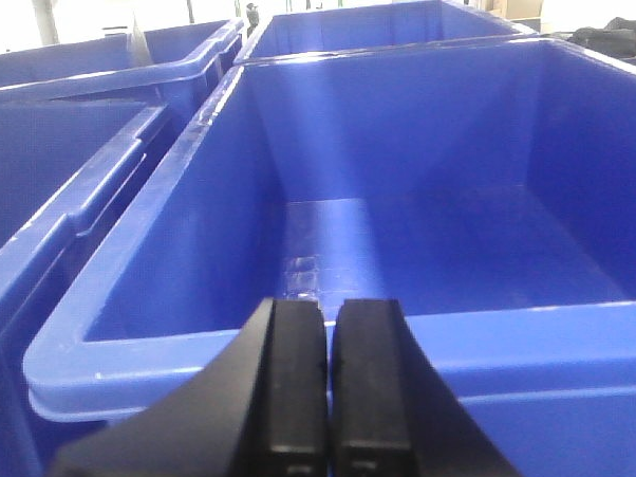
### What is the distance between the camera and point 488,211 in cm? Digits only.
57.6

### is there a blue bin here
Yes or no?
Yes

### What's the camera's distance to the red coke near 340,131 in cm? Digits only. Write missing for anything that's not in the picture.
missing

